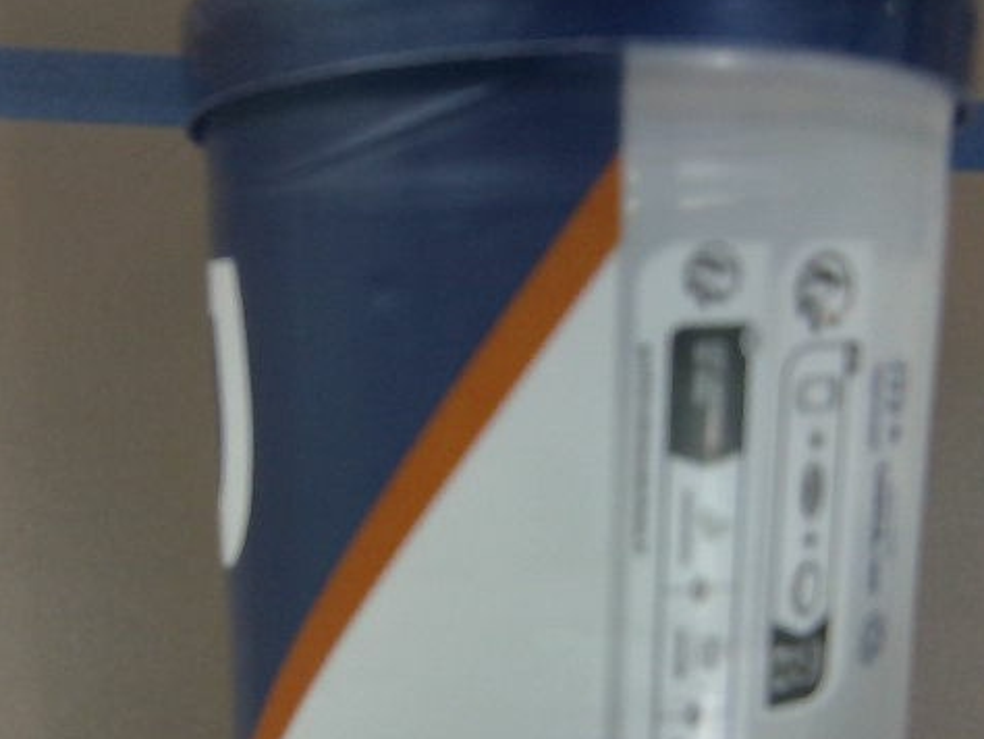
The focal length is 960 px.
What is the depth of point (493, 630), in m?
0.075
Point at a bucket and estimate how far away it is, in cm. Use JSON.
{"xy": [571, 482], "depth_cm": 7.2}
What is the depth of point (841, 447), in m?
0.075
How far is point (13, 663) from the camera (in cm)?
15.3
